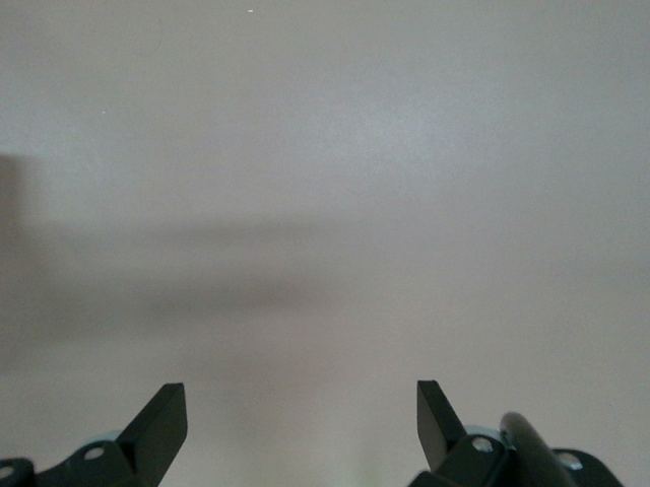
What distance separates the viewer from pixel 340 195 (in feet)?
1.80

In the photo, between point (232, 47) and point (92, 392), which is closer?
point (232, 47)

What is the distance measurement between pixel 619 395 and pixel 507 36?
558 mm

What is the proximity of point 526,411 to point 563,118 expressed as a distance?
440 mm

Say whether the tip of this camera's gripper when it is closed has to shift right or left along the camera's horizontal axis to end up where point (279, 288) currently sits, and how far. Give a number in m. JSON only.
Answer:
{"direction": "left", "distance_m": 0.059}

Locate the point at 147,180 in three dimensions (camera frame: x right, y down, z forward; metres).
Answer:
(-0.251, -0.091, 0.547)

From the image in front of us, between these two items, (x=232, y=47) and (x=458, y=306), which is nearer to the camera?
(x=232, y=47)

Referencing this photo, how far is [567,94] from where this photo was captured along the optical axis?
20.64 inches

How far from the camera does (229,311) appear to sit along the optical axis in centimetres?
58.0

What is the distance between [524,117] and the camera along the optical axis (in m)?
0.53

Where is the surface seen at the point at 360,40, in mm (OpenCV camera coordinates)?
(43, -270, 513)

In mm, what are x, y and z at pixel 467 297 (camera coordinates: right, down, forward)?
(205, 77, 575)

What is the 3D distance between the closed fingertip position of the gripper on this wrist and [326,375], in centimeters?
45.6

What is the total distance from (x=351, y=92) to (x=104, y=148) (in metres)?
0.35

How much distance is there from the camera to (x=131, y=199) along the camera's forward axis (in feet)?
1.81

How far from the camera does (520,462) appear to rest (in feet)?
0.34

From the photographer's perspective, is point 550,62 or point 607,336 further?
point 607,336

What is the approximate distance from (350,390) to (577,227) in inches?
16.05

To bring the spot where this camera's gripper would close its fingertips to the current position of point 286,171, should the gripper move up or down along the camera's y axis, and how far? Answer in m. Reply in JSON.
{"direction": "up", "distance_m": 0.161}

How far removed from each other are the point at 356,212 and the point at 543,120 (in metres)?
0.28

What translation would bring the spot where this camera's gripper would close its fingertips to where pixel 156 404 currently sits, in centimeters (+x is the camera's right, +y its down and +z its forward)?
(-4.6, -0.6, -3.3)

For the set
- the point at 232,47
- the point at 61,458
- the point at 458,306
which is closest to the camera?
the point at 232,47

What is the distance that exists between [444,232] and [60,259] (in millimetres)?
556

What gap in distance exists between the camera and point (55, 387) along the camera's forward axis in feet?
1.97

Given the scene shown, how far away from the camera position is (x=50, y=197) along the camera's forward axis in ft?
1.81

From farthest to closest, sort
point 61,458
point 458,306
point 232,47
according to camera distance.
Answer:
point 61,458, point 458,306, point 232,47

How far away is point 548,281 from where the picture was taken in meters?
0.57
